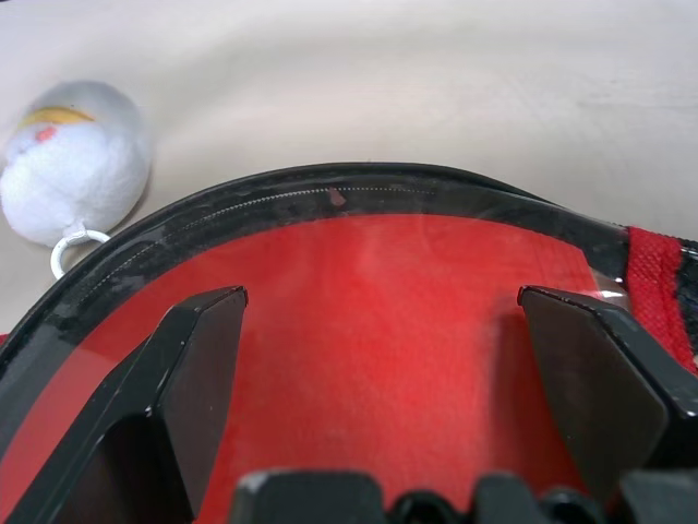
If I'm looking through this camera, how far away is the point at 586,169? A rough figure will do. about 0.16m
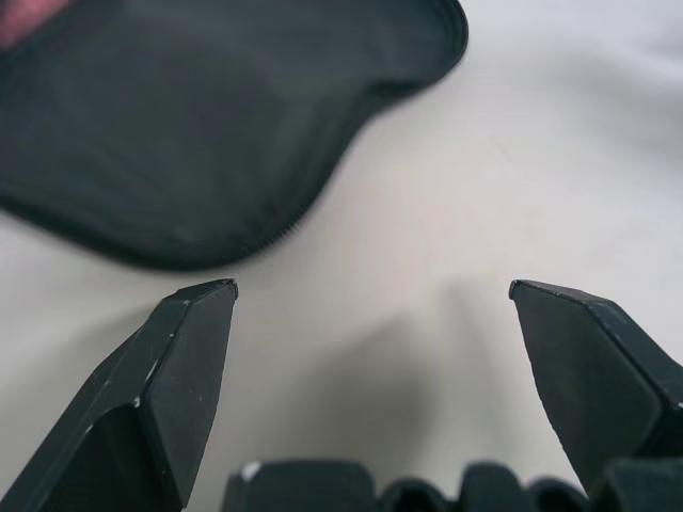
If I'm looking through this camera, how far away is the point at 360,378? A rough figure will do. about 0.12m
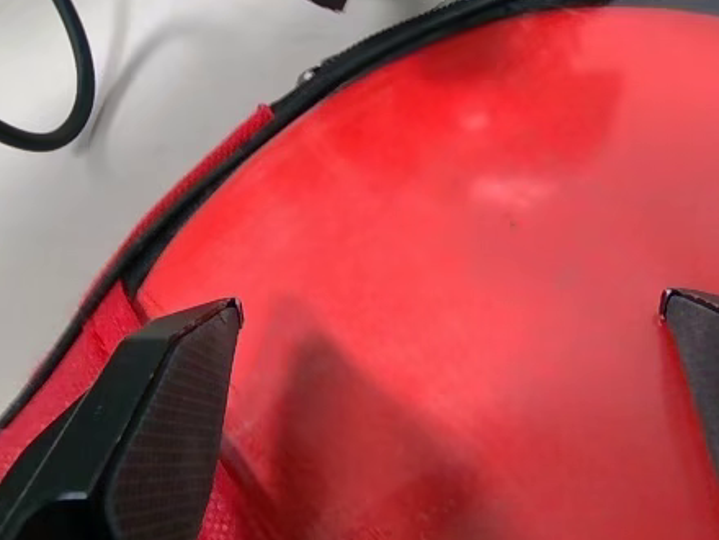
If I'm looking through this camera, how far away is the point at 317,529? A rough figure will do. about 0.10m
